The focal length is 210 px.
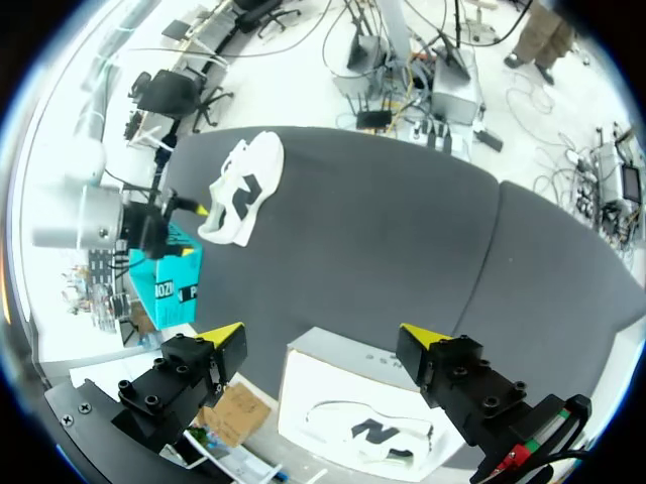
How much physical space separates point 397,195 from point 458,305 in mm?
228

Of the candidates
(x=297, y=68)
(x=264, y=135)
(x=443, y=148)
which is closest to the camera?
(x=264, y=135)

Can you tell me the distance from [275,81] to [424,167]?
1.887 m

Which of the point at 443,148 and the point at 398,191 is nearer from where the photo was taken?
the point at 398,191

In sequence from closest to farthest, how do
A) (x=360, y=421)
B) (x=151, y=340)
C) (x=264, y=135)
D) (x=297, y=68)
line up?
(x=360, y=421) < (x=264, y=135) < (x=297, y=68) < (x=151, y=340)

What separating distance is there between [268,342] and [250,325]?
68mm

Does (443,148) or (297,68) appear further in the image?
(297,68)

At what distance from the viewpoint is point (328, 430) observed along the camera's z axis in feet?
1.118

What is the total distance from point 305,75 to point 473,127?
4.409ft

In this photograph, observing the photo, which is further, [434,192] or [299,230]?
[299,230]

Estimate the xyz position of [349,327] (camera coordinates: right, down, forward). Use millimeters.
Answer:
(51, 157, 396)

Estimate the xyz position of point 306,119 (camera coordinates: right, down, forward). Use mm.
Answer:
(-121, -904, 1309)

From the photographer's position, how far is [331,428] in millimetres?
339

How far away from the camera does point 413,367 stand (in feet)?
0.264

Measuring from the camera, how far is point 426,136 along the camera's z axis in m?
0.870

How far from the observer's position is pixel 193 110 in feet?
5.024

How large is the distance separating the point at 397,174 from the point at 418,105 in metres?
0.897

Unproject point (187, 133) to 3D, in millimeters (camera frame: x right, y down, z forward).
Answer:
(-1775, -1486, 2066)

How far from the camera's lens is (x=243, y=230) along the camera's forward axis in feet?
1.594

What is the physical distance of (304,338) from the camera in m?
0.368

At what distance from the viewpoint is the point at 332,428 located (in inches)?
13.34

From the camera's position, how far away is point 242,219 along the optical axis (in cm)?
44.8

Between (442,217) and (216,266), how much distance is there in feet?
1.905
